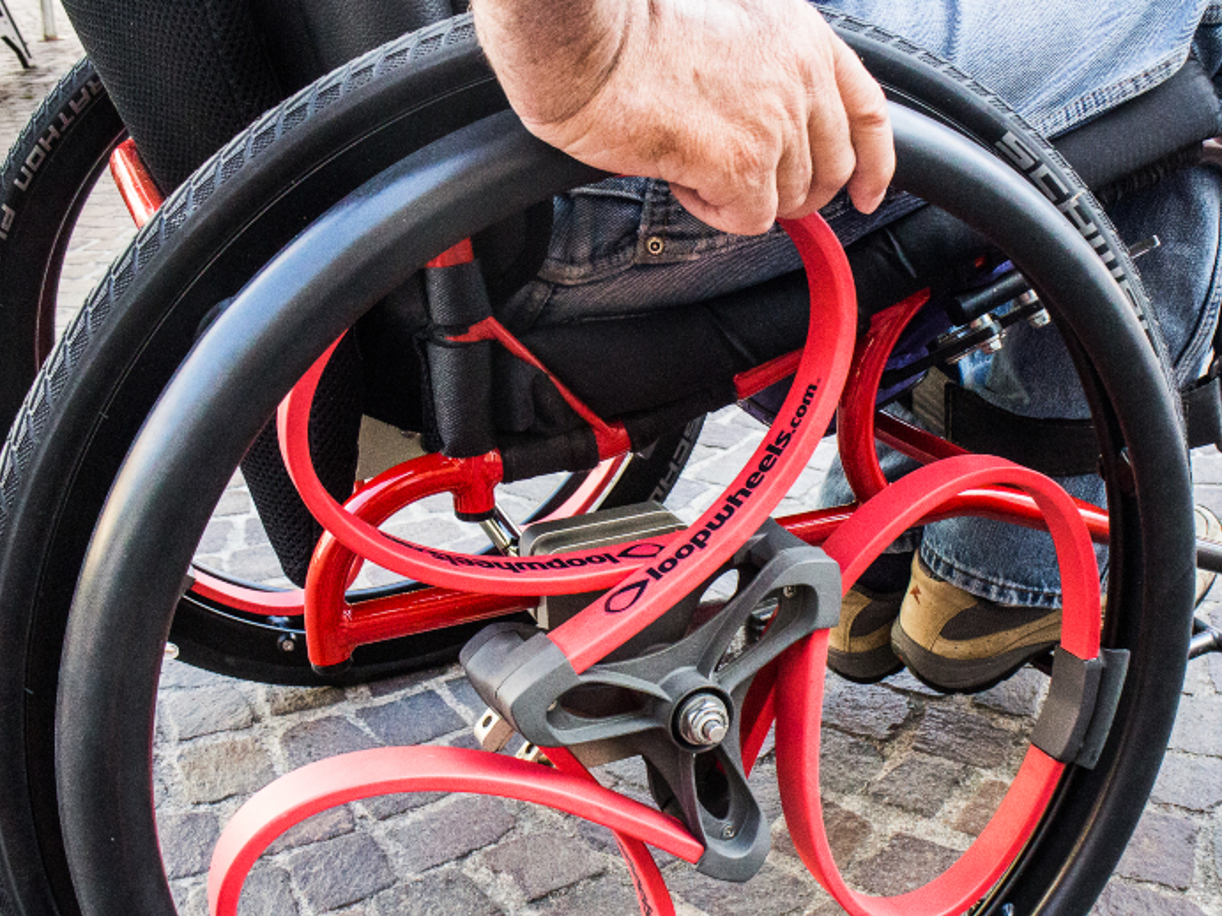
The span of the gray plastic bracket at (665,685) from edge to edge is 6.8 inches.
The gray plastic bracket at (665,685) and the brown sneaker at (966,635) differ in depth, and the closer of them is the gray plastic bracket.
